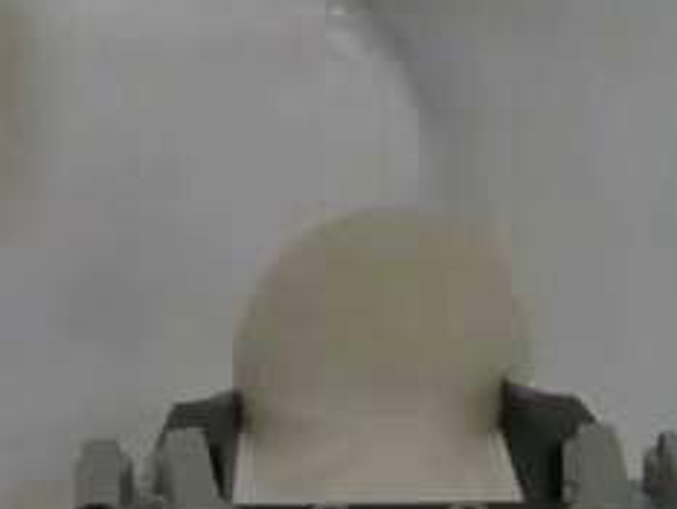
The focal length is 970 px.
What's the depth to the plate seen at (242, 50)? I need it in cm. Return JSON.
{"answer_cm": 30.8}

Can you tell if the spot at pixel (265, 62) is more than 76 cm away from the camera? Return JSON.
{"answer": false}

please estimate depth for the spot at pixel (280, 376)
I need it in cm. Return JSON.
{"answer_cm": 20.0}

Is the separation between the spot at pixel (649, 394) and the camera under 85 cm? Return JSON.
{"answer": true}

